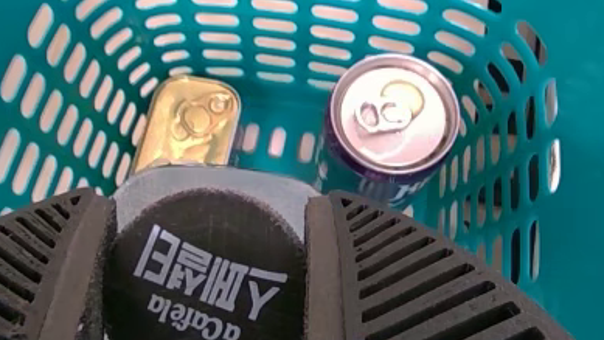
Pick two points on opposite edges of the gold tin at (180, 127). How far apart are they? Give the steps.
True span: about 5.3 cm
Endpoints: (148, 120), (231, 140)
Span in the image = sqrt((231 - 148)^2 + (140 - 120)^2) = 85 px
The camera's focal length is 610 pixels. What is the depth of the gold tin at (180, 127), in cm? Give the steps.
Distance from the camera = focal length * true span / span in the image = 610 * 5.3 / 85 = 38.0 cm
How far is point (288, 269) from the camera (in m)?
0.111
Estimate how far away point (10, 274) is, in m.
0.094
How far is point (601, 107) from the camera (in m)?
0.214
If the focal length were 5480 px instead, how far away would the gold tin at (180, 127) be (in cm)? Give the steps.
Distance from the camera = focal length * true span / span in the image = 5480 * 5.3 / 85 = 341.7 cm
